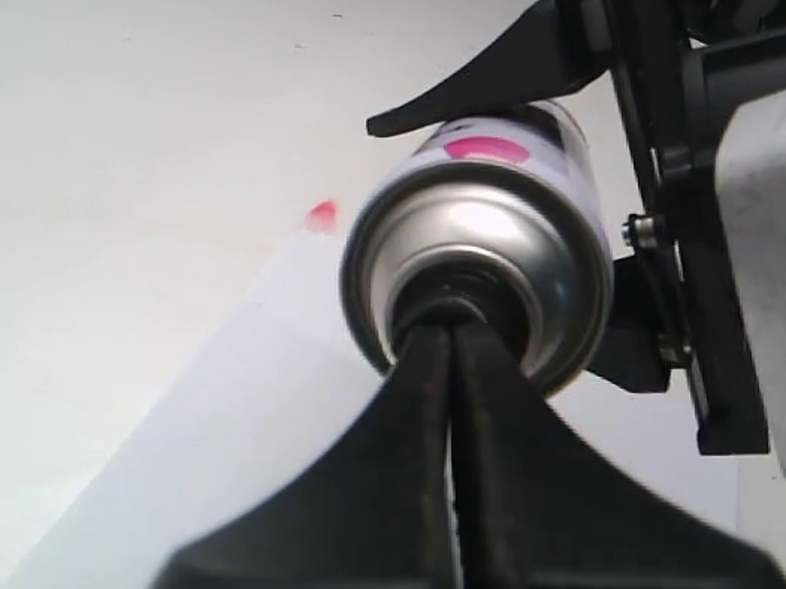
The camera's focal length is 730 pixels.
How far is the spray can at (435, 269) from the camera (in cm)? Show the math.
True size ≈ 5.5 cm
Edge pixels: (341, 287), (605, 237)
Size in pixels = √((605 - 341)² + (287 - 237)²) = 269 px
Depth = focal length × true size / size in pixels = 730 × 5.5 / 269 = 14.9 cm
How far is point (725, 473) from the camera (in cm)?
33.1
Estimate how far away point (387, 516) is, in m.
0.064
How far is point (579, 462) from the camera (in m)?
0.076
